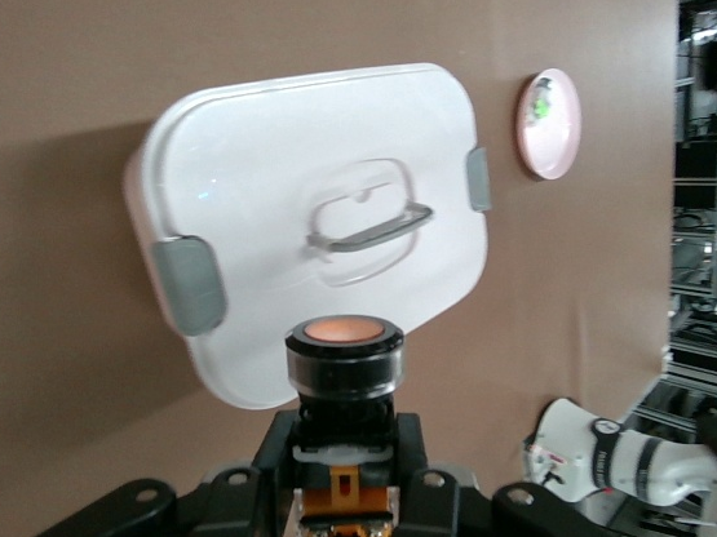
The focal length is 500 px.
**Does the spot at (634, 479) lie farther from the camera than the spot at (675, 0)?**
No.

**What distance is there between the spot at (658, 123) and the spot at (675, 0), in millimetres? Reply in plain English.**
The Euclidean distance from the spot at (658, 123) to the spot at (675, 0) measures 290 millimetres.

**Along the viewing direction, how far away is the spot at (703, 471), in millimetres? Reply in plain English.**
From the look of it, the spot at (703, 471) is 773 millimetres from the camera.

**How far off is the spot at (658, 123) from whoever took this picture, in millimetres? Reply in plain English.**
Looking through the camera, the spot at (658, 123) is about 1171 millimetres away.

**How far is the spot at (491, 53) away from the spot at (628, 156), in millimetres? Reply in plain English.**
Taking depth into account, the spot at (491, 53) and the spot at (628, 156) are 538 millimetres apart.

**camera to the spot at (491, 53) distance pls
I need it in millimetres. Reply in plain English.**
The distance from the camera to the spot at (491, 53) is 735 millimetres.

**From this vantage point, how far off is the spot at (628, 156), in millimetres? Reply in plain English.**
The camera depth at the spot at (628, 156) is 1085 millimetres.

